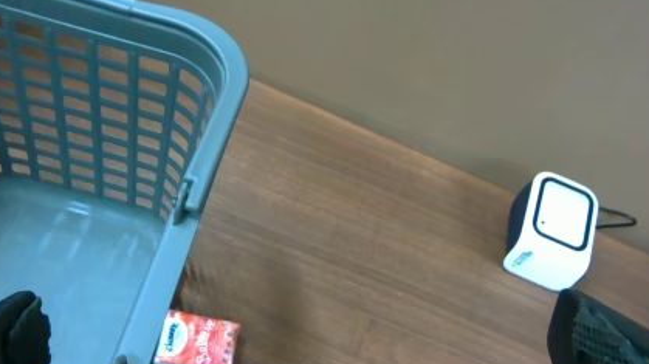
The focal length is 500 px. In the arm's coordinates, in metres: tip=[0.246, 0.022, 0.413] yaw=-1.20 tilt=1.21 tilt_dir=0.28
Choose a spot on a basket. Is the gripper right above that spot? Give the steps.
Basket: at (191, 62)
Where the gripper would land: below the image
Offset right in the image ≈ -0.048 m
Offset up in the image ≈ 0.274 m
Image right, in the arm's axes = (cos(yaw), sin(yaw)) = (cos(-1.20), sin(-1.20)) = (0.362, -0.932)
Image up, in the arm's axes = (-sin(yaw), cos(yaw)) = (0.932, 0.362)
Move = offset right × image right + offset up × image up = -0.048 × (0.362, -0.932) + 0.274 × (0.932, 0.362) = (0.238, 0.144) m
New position = tip + move = (0.246, 0.022) + (0.238, 0.144) = (0.484, 0.166) m
Length of the move = √(0.238² + 0.144²) = 0.278 m
Lined up (within 0.02 m)? 0.278 ≥ 0.02, so no
